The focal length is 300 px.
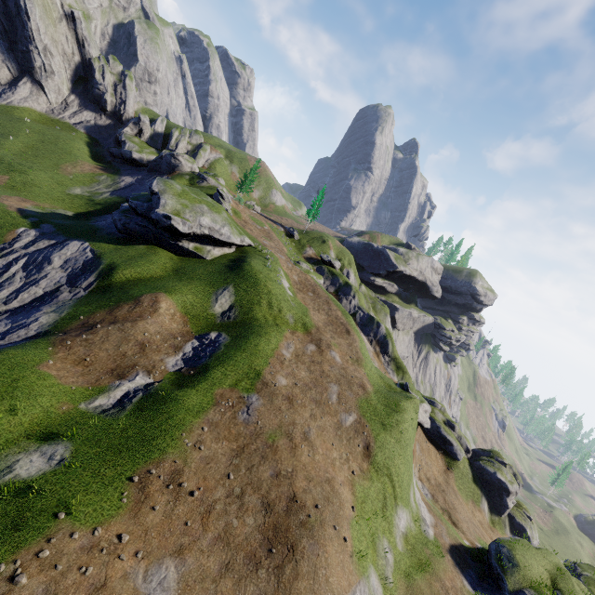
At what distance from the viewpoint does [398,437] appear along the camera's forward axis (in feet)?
78.9

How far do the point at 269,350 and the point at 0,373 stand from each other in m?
16.8

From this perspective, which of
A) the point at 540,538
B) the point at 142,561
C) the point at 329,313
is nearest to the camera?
the point at 142,561

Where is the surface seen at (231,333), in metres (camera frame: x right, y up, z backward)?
(-5.88, -3.21, -26.67)

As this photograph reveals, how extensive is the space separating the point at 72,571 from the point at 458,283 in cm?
8457

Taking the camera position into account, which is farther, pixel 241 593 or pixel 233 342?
pixel 233 342

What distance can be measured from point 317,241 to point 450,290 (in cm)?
4117

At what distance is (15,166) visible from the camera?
4316cm

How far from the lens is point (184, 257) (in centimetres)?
3506

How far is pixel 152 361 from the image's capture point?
2194 centimetres

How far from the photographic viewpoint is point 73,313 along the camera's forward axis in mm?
24328

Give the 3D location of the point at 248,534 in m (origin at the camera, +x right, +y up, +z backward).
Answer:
(-2.27, -10.99, -13.82)

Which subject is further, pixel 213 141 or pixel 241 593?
pixel 213 141

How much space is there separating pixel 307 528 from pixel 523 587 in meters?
18.6

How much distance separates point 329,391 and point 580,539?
97.7m

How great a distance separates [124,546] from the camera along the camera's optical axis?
1184 centimetres

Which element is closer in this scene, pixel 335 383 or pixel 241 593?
pixel 241 593

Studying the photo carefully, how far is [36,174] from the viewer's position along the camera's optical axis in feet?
145

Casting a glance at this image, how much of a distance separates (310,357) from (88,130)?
218ft

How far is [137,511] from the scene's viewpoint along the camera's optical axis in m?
13.0

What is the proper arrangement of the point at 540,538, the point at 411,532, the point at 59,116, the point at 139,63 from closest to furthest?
the point at 411,532, the point at 59,116, the point at 540,538, the point at 139,63

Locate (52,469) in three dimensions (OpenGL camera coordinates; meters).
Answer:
(-11.10, -7.77, -13.48)

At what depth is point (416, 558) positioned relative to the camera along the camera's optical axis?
2058 centimetres
